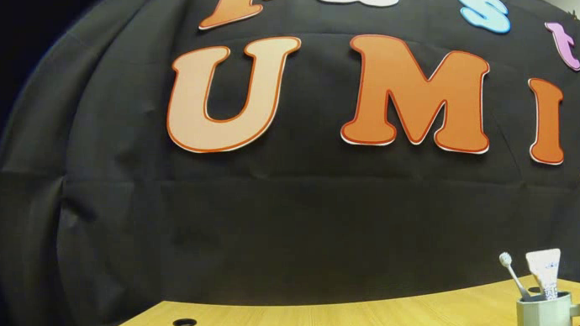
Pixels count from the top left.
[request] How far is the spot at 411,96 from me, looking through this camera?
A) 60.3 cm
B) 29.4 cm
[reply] A
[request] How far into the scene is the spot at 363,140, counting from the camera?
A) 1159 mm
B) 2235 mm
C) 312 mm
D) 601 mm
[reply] D
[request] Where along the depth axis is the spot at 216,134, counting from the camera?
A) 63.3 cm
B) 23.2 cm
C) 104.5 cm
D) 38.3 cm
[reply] A
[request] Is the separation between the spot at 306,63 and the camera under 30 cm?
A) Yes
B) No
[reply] B
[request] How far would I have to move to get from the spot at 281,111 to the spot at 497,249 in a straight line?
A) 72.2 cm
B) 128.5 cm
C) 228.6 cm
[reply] A
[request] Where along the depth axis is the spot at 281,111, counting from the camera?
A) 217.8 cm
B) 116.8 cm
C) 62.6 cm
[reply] C
